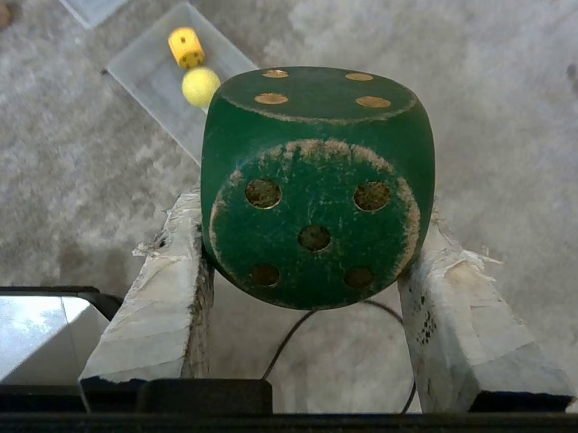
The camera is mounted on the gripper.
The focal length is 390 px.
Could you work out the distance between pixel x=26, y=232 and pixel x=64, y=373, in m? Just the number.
0.386
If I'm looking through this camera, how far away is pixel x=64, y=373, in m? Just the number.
0.383
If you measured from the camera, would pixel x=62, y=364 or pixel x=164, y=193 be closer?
pixel x=62, y=364
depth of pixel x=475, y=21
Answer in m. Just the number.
0.738
